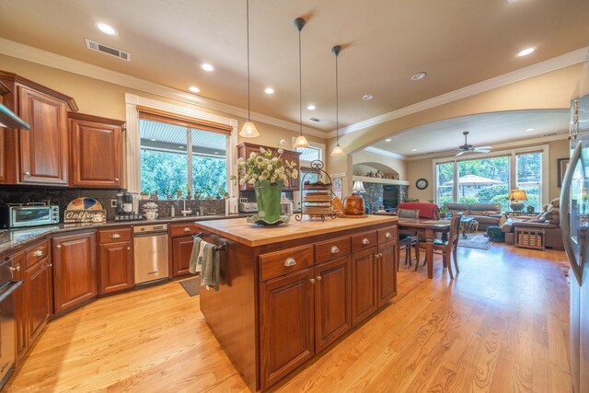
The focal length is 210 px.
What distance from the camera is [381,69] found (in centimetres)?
304

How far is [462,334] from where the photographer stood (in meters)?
1.91

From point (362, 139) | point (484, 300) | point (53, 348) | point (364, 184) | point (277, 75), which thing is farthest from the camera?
point (364, 184)

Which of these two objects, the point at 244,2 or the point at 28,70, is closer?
the point at 244,2

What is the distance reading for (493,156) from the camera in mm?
7480

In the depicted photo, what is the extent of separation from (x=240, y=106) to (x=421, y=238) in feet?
13.8

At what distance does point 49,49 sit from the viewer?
256 centimetres

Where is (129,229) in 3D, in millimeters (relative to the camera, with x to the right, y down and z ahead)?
(-2084, 418, 2711)

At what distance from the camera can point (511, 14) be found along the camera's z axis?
82.2 inches

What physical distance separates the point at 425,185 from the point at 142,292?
394 inches

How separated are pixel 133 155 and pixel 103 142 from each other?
46cm

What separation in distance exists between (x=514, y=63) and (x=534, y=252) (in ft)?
13.2

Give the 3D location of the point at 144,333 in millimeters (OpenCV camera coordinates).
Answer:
(-1378, 1256, 1969)

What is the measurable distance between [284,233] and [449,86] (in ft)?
12.7

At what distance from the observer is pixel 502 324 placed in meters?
2.04

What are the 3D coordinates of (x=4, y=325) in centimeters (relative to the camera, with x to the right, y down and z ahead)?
(-178, 79, 132)

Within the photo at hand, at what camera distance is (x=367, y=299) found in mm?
2029

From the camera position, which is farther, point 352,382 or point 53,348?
point 53,348

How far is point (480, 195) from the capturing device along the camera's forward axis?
795cm

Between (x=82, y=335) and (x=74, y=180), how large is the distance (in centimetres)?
175

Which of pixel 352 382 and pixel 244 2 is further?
pixel 244 2

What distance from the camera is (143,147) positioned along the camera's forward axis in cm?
340

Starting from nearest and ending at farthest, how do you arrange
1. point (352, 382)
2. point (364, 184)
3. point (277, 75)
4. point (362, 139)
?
point (352, 382)
point (277, 75)
point (362, 139)
point (364, 184)
